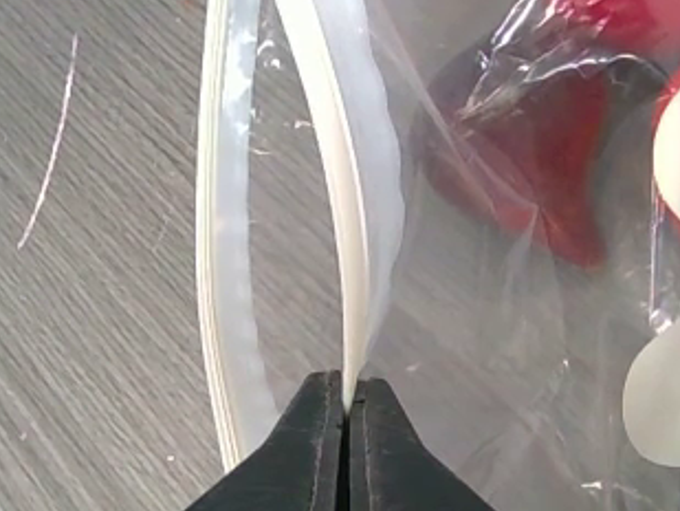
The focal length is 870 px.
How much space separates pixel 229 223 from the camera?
270 mm

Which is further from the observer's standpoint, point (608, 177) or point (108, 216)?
point (108, 216)

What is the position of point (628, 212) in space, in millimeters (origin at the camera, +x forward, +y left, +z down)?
(184, -62, -9)

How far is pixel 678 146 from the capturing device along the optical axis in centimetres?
16.2

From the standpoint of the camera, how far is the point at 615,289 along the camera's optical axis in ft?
0.630

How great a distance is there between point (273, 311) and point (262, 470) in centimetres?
16.1

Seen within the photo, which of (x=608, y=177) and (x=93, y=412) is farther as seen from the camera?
(x=93, y=412)

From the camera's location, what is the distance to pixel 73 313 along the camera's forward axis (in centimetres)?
28.2

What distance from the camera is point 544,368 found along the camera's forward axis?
0.715ft

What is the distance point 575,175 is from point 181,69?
155 mm

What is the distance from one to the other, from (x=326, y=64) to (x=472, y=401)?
0.414ft

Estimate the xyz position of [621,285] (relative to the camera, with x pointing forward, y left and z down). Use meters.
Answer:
(0.190, -0.062, 0.007)

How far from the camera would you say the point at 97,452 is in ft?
0.868

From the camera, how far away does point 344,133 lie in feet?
0.411

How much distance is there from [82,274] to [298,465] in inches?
7.96

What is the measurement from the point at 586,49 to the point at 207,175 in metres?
0.134

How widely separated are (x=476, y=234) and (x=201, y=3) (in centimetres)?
14.1

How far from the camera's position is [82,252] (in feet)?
0.942

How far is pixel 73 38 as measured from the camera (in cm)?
31.4

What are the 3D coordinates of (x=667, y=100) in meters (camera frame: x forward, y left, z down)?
(0.167, -0.064, -0.030)
